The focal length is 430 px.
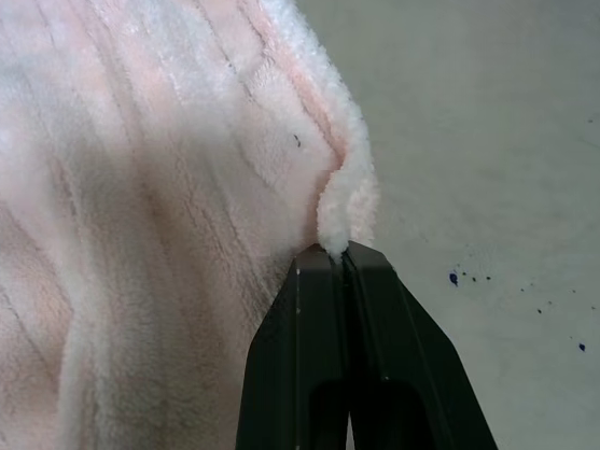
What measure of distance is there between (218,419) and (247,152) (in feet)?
0.197

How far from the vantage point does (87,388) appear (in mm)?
79

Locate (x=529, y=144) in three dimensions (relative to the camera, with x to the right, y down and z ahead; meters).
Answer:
(0.064, -0.023, 0.120)

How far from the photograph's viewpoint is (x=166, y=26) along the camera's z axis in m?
0.114

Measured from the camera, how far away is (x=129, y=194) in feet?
0.321

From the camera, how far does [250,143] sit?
0.343 feet

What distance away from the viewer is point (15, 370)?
83 mm

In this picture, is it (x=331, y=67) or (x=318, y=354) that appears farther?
(x=331, y=67)

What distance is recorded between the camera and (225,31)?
0.114m

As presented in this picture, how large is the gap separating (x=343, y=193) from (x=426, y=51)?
5.8 centimetres

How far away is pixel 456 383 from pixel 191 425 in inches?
1.92

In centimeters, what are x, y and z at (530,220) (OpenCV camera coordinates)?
(6.2, -0.1, 11.5)

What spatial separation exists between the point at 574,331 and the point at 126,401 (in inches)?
4.16

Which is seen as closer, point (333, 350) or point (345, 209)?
point (333, 350)

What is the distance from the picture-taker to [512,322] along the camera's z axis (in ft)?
0.355

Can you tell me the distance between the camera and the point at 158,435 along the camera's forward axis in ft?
0.253

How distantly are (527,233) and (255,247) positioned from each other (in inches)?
2.89

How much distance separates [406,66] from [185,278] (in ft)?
0.277

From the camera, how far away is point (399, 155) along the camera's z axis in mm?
112

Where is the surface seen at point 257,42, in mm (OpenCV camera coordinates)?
(-11, -49, 112)
